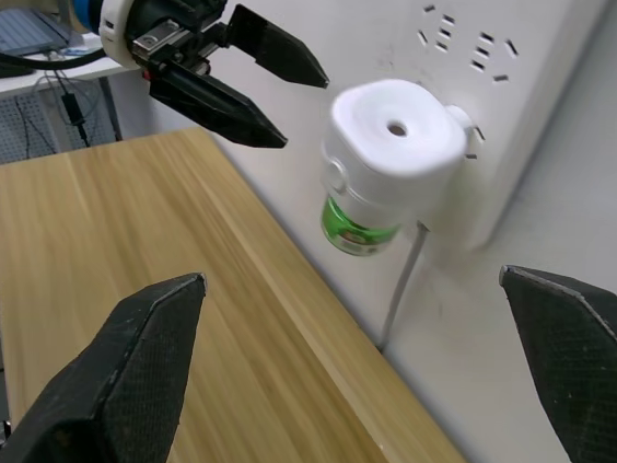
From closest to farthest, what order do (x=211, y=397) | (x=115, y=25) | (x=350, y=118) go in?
(x=350, y=118), (x=115, y=25), (x=211, y=397)

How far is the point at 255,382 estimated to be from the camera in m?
0.350

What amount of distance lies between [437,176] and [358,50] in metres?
0.145

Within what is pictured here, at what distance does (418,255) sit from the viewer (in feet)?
0.987

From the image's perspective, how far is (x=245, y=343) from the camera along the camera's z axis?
0.379 m

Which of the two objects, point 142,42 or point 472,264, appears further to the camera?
point 472,264

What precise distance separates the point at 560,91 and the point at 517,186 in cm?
5.9

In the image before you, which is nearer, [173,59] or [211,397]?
[173,59]

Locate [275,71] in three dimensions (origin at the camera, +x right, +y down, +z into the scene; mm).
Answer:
(-22, -104, 279)

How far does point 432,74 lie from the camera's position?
0.688ft

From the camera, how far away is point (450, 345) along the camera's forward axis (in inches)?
12.12

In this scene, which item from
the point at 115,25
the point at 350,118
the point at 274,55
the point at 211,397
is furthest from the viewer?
the point at 211,397

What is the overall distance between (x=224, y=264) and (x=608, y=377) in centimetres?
41.1

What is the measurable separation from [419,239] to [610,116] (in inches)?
5.48

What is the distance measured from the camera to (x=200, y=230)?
0.490 meters

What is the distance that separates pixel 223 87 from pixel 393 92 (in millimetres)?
84

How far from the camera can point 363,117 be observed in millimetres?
181

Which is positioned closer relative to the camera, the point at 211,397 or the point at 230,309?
the point at 211,397

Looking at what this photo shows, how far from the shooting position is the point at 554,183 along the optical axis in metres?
0.202

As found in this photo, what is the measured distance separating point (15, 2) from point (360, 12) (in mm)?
195

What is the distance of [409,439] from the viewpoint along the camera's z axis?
319 mm

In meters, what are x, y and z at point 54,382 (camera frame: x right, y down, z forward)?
(-0.038, 0.023, 0.064)

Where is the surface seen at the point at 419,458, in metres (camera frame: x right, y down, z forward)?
(0.082, 0.167, 0.309)
